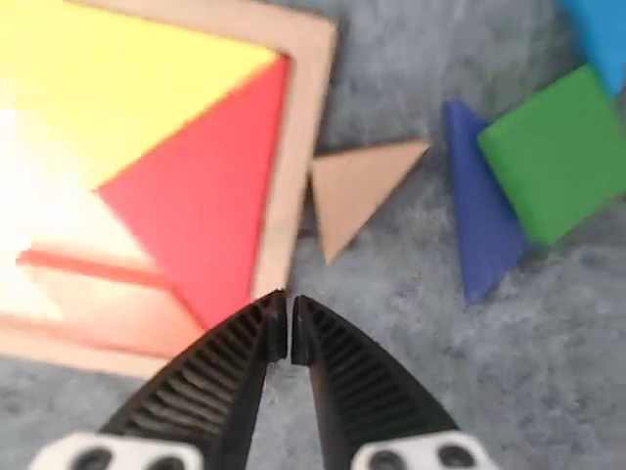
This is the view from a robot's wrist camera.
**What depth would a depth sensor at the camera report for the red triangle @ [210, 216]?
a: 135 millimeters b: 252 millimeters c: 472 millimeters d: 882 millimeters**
a: 135 millimeters

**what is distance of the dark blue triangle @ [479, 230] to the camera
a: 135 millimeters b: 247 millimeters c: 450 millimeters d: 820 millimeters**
a: 135 millimeters

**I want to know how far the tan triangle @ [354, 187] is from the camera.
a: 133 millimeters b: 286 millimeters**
a: 133 millimeters

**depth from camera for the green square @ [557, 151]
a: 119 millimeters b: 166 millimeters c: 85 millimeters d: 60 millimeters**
a: 119 millimeters

